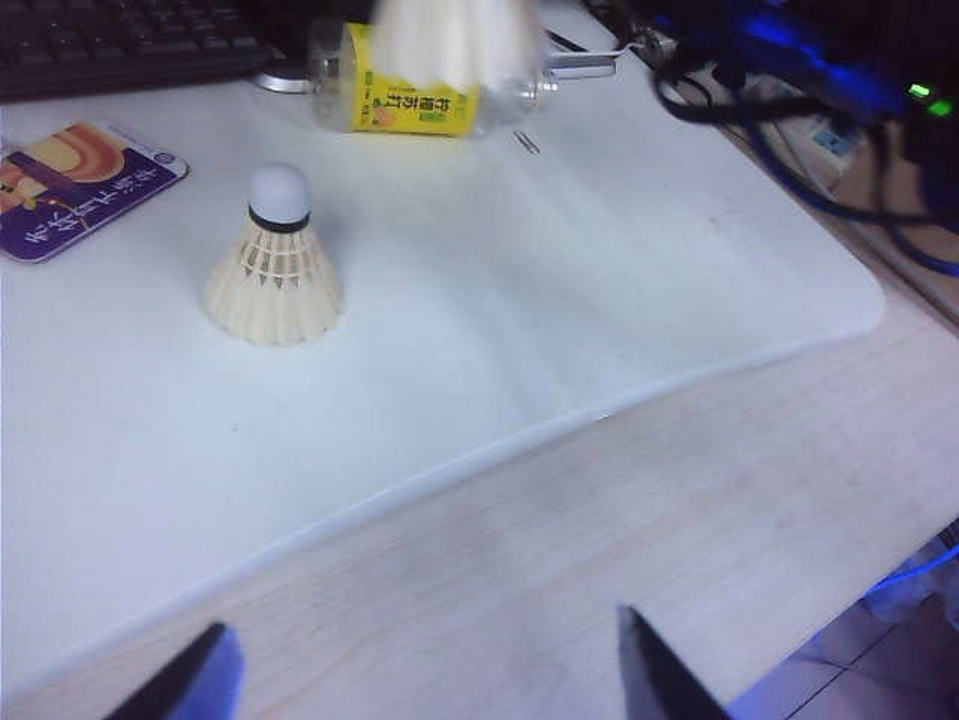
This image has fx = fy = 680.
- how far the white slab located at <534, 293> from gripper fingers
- Around 33.0 centimetres to the white slab located at <534, 293>.
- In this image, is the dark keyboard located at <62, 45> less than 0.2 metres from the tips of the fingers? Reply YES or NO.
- NO
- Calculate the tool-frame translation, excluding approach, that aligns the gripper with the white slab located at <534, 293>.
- To line the gripper up with the white slab located at <534, 293> in its own frame, it should move 3.2 centimetres to the right and 8.4 centimetres down.
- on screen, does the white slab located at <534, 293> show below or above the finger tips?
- The white slab located at <534, 293> appears above the finger tips in the picture.
